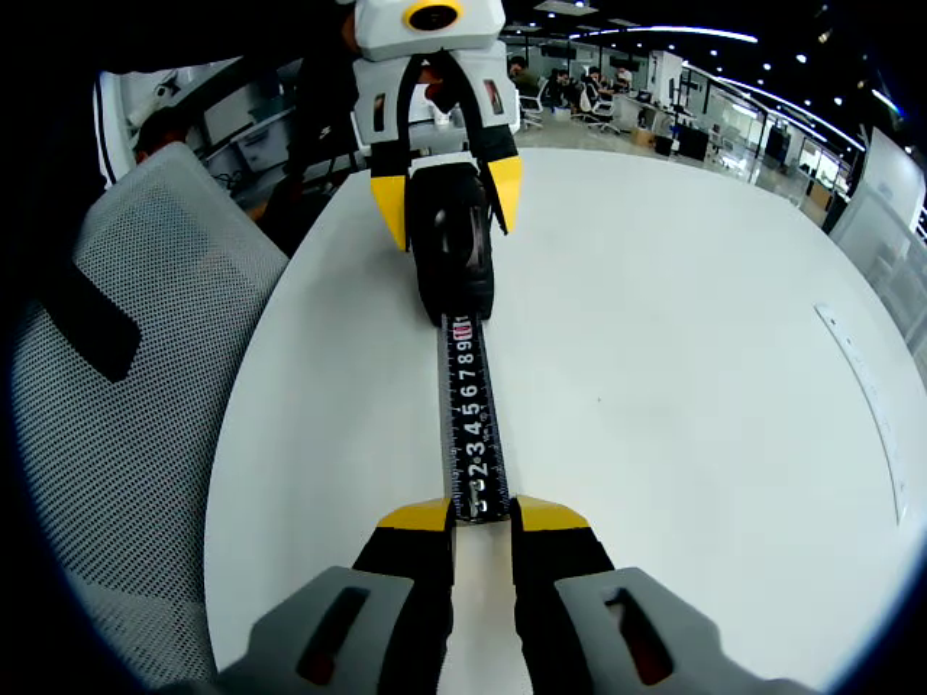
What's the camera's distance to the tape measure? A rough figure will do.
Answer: 5 inches
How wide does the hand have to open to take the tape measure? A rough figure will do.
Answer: 1 inch
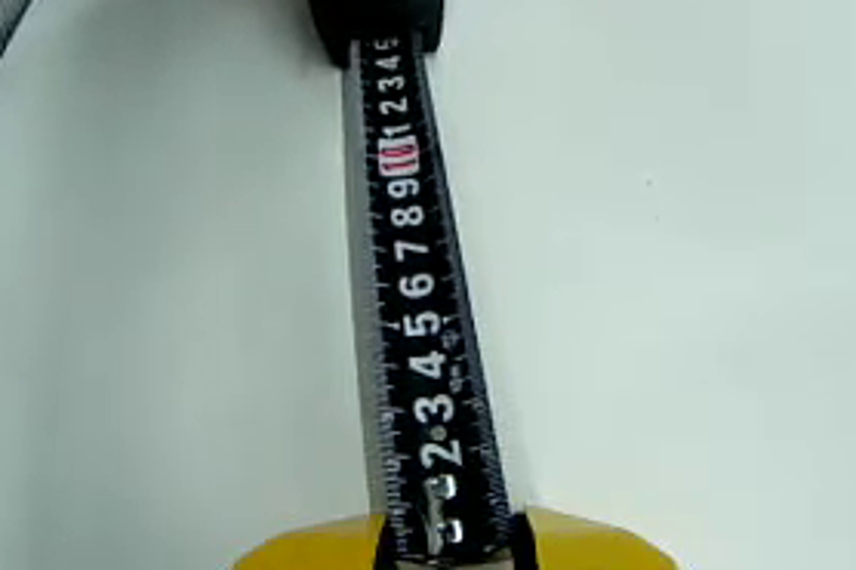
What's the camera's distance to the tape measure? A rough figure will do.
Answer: 5 inches
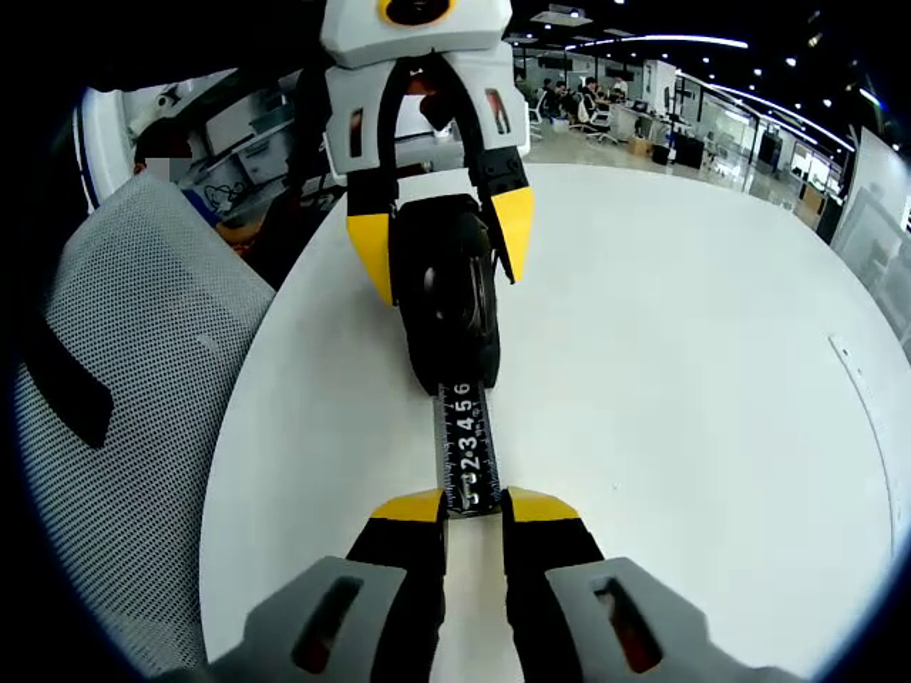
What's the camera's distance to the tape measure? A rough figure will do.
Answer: 5 inches
